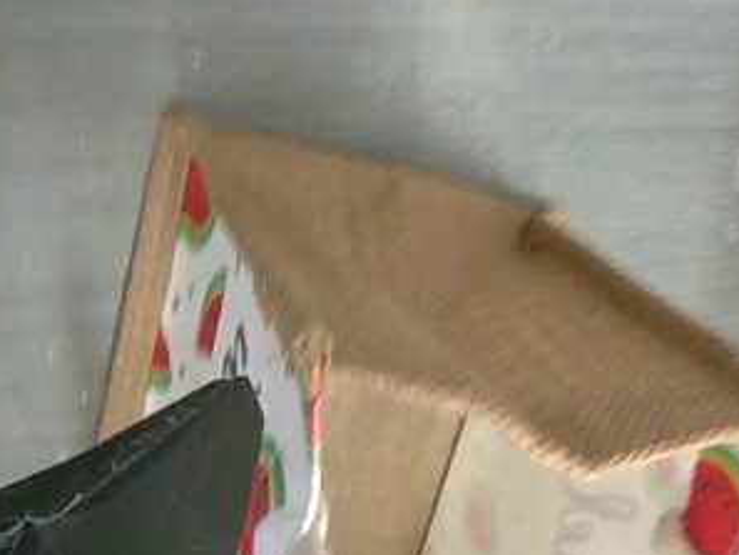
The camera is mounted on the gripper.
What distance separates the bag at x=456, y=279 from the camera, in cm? 32
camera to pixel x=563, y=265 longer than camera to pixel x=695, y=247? no
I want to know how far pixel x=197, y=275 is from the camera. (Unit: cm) 30
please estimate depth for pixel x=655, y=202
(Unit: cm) 36
